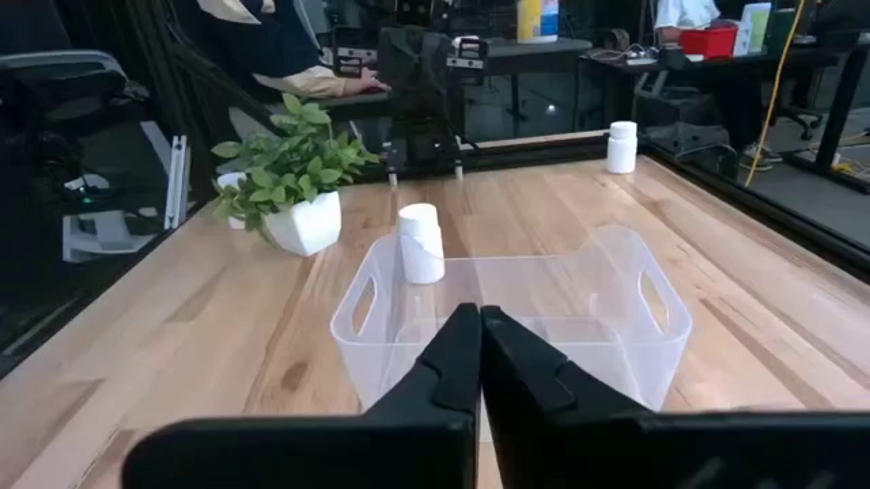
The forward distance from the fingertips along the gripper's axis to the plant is 14.1 inches.
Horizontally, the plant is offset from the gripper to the left.
